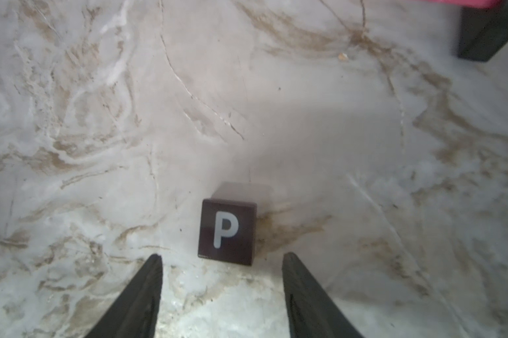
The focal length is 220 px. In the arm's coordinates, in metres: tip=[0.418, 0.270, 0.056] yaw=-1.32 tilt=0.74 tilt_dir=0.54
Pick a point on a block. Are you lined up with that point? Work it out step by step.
Block: pixel (228, 218)
Where the gripper would land if it went straight down: (234, 253)
Offset right in the image ≈ -0.003 m
Offset up in the image ≈ 0.016 m
Image right, in the arm's axes = (cos(yaw), sin(yaw)) = (cos(-1.32), sin(-1.32)) = (0.248, -0.969)
Image up, in the arm's axes = (-sin(yaw), cos(yaw)) = (0.969, 0.248)
Move = offset right × image right + offset up × image up = -0.003 × (0.248, -0.969) + 0.016 × (0.969, 0.248) = (0.015, 0.007) m
New position = tip + move = (0.418, 0.270) + (0.015, 0.007) = (0.433, 0.277) m
Distance to move = √(0.015² + 0.007²) = 0.017 m
Lined up (within 0.02 m)? 0.017 < 0.02, so yes
